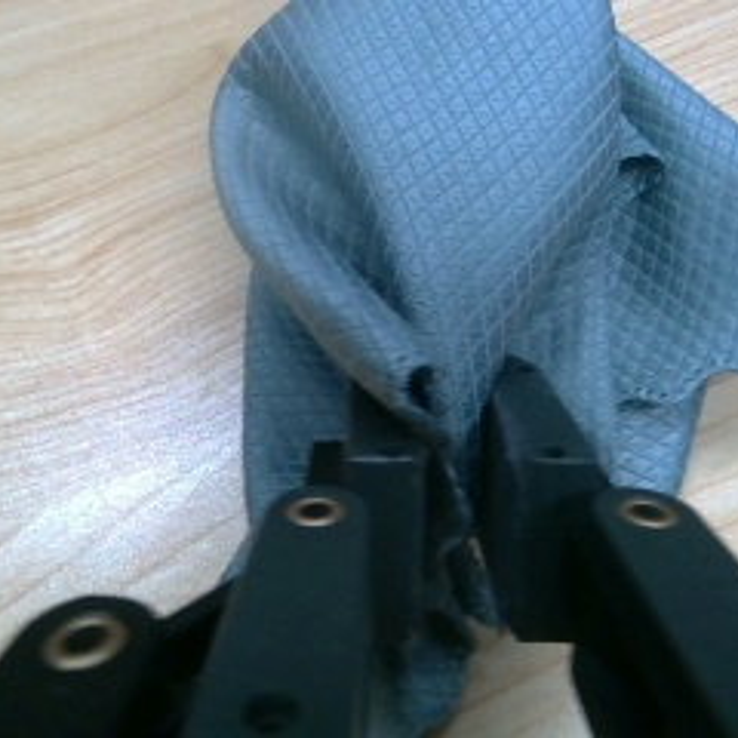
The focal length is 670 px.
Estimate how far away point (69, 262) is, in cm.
13.2
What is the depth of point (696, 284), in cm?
10.3
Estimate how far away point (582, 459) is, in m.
0.074
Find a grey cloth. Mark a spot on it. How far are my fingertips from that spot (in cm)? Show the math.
Where the fingertips would meet: at (436, 407), depth ≈ 11.2 cm
Grey cloth: at (499, 198), depth ≈ 8.9 cm
Forward = object depth - fingertip depth = 8.9 - 11.2 = -2.3 cm
Right of the fingertips ≈ 0.6 cm
Down from the fingertips ≈ -2.9 cm
Distance = √(forward² + right² + down²) = √((-2.3)² + 0.6² + (-2.9)²) = 3.7 cm
